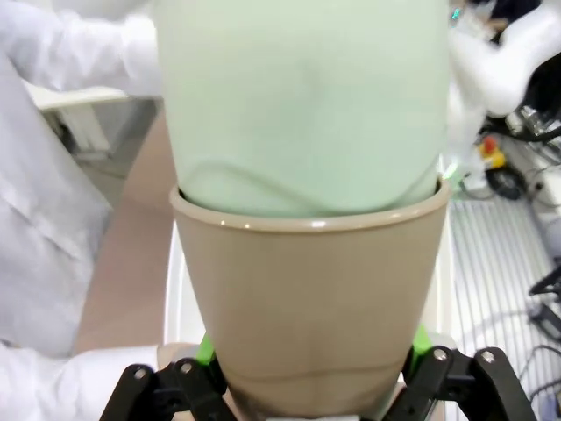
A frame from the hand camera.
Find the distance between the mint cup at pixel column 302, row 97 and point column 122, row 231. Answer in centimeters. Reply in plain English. Measured in 3D, the distance from the mint cup at pixel column 302, row 97 to point column 122, row 231 is 59.4 centimeters.
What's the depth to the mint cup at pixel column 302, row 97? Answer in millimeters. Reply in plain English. The z-distance from the camera to the mint cup at pixel column 302, row 97 is 57 millimeters.
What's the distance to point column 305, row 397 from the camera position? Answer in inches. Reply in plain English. From the lens, point column 305, row 397 is about 3.4 inches away.
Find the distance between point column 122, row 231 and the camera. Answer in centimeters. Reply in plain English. The estimated depth of point column 122, row 231 from the camera is 56.2 centimeters.
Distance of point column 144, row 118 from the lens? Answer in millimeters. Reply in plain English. The estimated depth of point column 144, row 118 from the camera is 2238 millimeters.
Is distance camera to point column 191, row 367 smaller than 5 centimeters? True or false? False.
